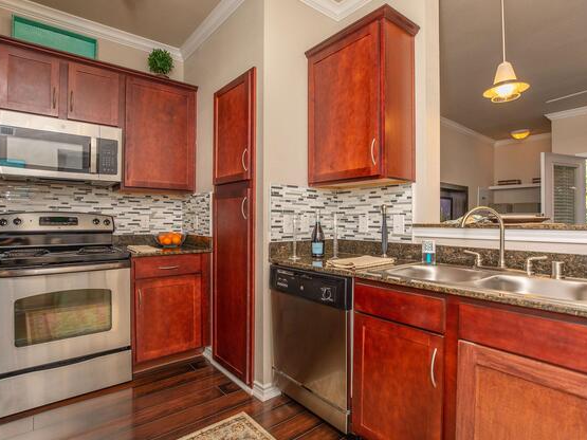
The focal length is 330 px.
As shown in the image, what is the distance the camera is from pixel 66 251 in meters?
2.45

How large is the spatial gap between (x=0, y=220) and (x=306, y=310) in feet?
7.20

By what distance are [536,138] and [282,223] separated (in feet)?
19.5

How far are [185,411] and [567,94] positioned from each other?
5.39 meters

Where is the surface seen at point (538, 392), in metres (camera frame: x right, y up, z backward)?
(0.77, -0.55, -1.09)

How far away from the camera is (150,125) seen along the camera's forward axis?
2.68 m

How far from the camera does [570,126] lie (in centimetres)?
484

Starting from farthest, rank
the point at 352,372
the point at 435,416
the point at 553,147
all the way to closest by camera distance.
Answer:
1. the point at 553,147
2. the point at 352,372
3. the point at 435,416

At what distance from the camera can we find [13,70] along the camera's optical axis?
6.92 feet

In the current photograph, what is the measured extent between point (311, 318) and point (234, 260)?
2.47 feet

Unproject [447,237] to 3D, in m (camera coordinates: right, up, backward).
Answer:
(0.87, -0.10, -1.92)

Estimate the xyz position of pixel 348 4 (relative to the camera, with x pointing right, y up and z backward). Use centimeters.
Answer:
(40, 157, -243)

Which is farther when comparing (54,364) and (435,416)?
(54,364)

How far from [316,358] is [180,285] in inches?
49.0

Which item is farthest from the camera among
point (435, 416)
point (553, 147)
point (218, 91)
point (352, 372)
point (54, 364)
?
point (553, 147)

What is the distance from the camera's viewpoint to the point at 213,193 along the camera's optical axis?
258 centimetres

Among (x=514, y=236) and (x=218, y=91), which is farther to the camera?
(x=218, y=91)

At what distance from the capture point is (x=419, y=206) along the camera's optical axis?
2.08 metres

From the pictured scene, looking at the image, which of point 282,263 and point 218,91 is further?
point 218,91

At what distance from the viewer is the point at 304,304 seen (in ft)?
6.10

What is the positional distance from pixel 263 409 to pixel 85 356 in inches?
47.2

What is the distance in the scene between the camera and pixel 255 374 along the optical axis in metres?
2.13

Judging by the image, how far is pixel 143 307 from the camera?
2.33 m
